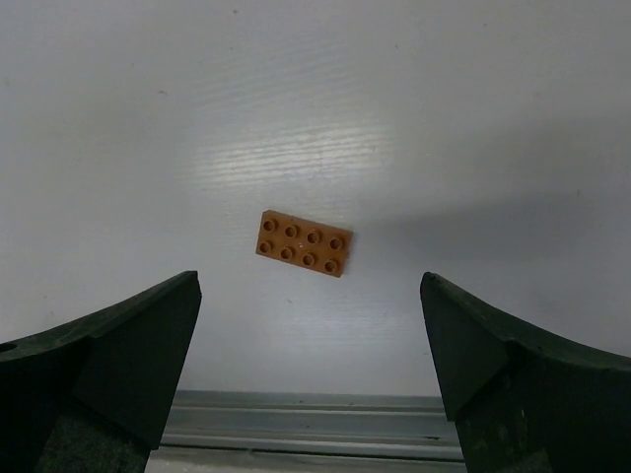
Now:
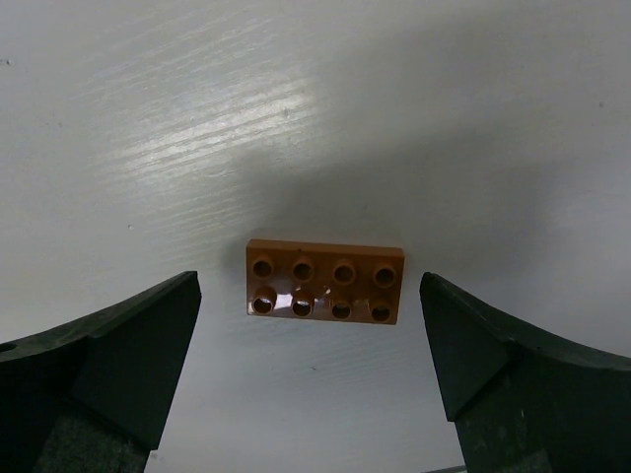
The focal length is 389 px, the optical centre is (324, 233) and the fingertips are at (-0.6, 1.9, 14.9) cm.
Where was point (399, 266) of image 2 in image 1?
[345, 239]
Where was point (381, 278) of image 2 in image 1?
[332, 244]
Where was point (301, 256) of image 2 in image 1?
[291, 222]
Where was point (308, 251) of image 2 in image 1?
[297, 221]
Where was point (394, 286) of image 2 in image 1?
[340, 251]
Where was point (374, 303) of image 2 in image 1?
[327, 259]
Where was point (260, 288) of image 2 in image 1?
[265, 238]
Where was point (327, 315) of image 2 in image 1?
[300, 262]
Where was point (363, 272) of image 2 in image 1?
[324, 239]
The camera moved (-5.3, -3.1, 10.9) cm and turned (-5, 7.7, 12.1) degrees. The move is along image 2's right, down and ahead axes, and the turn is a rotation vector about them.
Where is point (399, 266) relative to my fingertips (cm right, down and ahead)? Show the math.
Same point in image 1: (345, 239)
Lens distortion: small
Corrected for the turn = (345, 239) rotated by (5, -7.7, -12.1) degrees = (290, 206)
Parallax in x = 290 - 399 = -109 px
Pixels from centre = 290 - 324 = -34 px
Depth = (focal length * move right - pixels from centre * move ahead) / parallax = (389 * (-5.3) - (-34) * 10.9) / (-109) = (-2061.7 - (-370.6)) / (-109) = -1691.1 / (-109) = 15.5 cm
Right of the camera = (x - centre x) * depth / focal length = (399 - 324) * 15.5 / 389 = 3.0 cm
Down from the camera = (y - centre y) * depth / focal length = (266 - 233) * 15.5 / 389 = 1.3 cm
Offset = (right, down, depth) - fingertips = (3.0, 1.3, 15.5) - (-0.6, 1.9, 14.9) = (3.6, -0.6, 0.6) cm
Between the fingers? maybe
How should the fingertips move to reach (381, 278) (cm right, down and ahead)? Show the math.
Same point in image 1: (332, 244)
Lens distortion: small
Corrected for the turn = (332, 244) rotated by (5, -7.7, -12.1) degrees = (278, 214)
Parallax in x = 278 - 381 = -103 px
Pixels from centre = 278 - 324 = -46 px
Depth = (focal length * move right - pixels from centre * move ahead) / parallax = (389 * (-5.3) - (-46) * 10.9) / (-103) = (-2061.7 - (-501.4)) / (-103) = -1560.3 / (-103) = 15.1 cm
Right of the camera = (x - centre x) * depth / focal length = (381 - 324) * 15.1 / 389 = 2.2 cm
Down from the camera = (y - centre y) * depth / focal length = (278 - 233) * 15.1 / 389 = 1.7 cm
Offset = (right, down, depth) - fingertips = (2.2, 1.7, 15.1) - (-0.6, 1.9, 14.9) = (2.8, -0.2, 0.2) cm
Between the fingers? maybe
